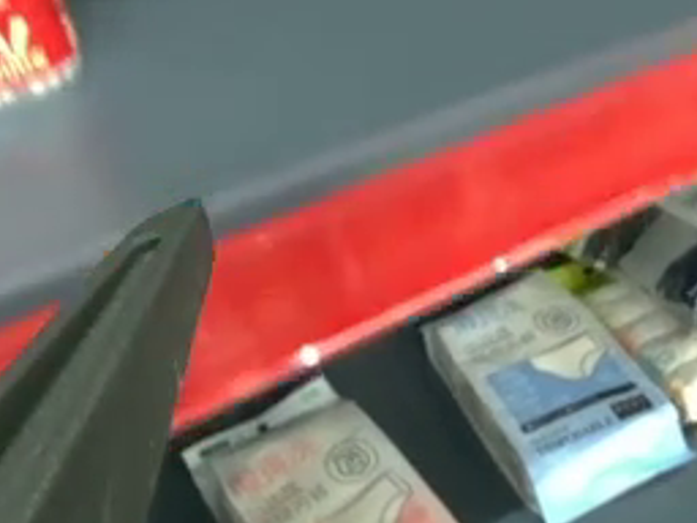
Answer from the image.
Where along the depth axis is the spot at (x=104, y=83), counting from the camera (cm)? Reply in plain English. From the lens, the spot at (x=104, y=83) is about 29.7 cm away.
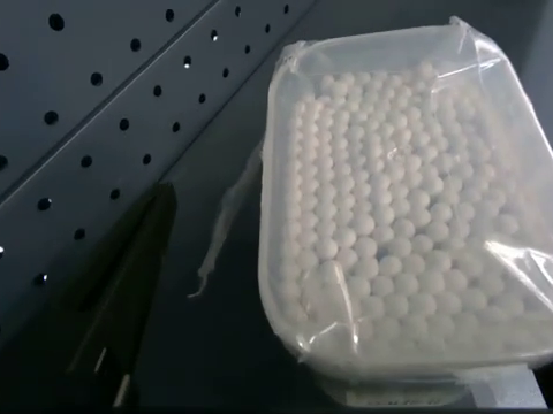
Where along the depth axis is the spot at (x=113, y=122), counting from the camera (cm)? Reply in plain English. From the lens, the spot at (x=113, y=122) is about 17.9 cm away.
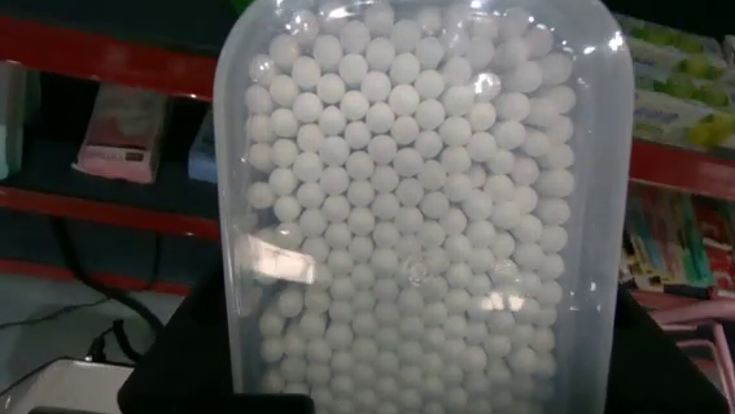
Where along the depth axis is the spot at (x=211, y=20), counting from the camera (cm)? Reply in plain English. From the lens, the spot at (x=211, y=20) is about 34.1 cm away.
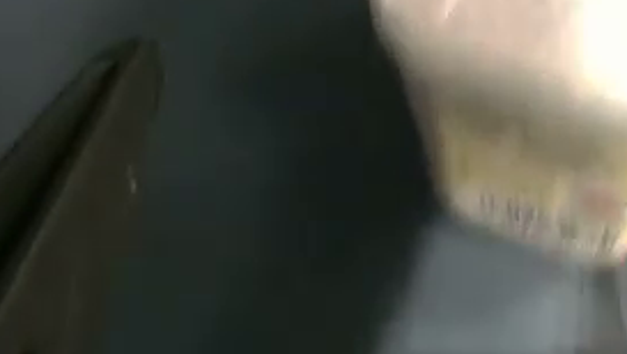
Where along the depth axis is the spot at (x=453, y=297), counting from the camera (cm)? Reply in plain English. From the lens, the spot at (x=453, y=297) is about 16.9 cm away.
